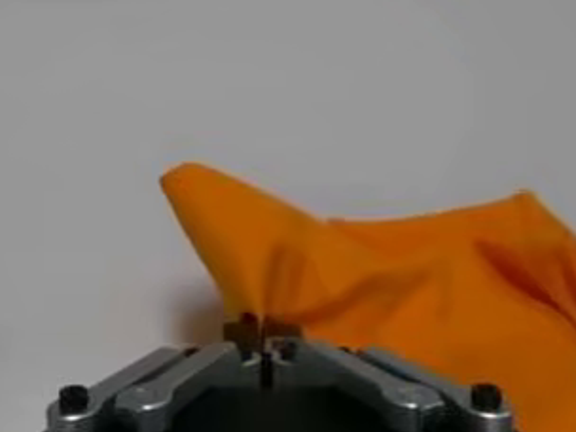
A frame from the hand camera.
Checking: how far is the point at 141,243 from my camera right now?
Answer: ~347 mm.
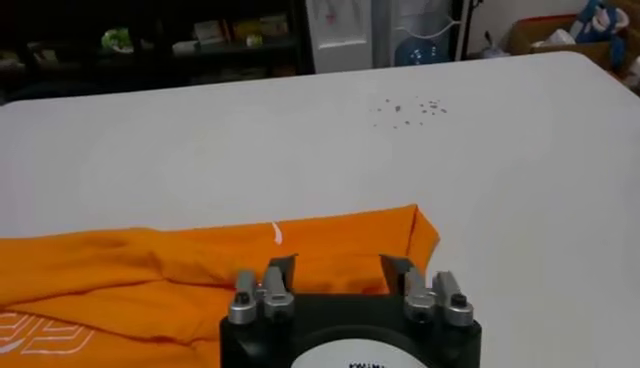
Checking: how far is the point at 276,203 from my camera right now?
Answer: ~403 mm.
